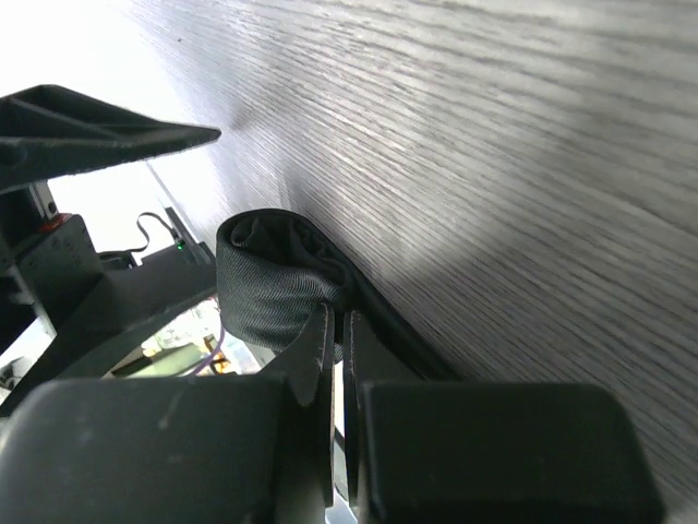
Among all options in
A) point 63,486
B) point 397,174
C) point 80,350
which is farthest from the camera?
point 80,350

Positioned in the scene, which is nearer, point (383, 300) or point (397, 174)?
point (397, 174)

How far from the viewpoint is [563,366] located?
0.082m

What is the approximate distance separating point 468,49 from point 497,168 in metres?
0.020

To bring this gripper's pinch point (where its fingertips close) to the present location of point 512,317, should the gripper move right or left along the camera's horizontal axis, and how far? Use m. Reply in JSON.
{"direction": "right", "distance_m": 0.036}

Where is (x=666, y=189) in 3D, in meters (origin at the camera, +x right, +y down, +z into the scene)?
(0.040, -0.009, 0.053)

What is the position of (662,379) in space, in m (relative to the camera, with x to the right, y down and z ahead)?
(0.048, 0.018, 0.065)

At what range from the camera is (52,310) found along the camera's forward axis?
199 millimetres

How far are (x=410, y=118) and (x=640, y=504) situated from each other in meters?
0.075

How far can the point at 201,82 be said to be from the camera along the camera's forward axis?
20.6cm

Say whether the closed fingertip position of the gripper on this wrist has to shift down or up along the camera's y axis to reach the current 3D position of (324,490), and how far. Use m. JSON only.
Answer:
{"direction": "down", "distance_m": 0.023}

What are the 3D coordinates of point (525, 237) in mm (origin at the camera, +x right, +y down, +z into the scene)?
(31, -4, 76)

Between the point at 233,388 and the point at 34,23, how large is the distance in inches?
31.58

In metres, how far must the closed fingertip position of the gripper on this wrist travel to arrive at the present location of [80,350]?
0.127

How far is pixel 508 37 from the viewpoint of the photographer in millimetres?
62

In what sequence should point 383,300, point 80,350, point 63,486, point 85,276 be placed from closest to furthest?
point 63,486, point 383,300, point 80,350, point 85,276

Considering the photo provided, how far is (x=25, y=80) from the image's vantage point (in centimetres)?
62.4

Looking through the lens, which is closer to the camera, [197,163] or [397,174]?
[397,174]

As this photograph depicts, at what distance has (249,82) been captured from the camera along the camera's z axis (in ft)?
0.503

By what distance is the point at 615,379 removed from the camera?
72 mm

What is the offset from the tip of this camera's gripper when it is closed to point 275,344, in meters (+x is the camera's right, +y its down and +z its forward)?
(-0.024, 0.012, 0.004)

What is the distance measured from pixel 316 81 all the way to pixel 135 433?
0.102 meters

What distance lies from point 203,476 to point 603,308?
6.4 cm

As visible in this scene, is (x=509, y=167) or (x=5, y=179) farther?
(x=5, y=179)

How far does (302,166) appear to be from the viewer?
0.146 meters

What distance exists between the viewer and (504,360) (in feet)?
0.318

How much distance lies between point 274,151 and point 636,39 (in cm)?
13.1
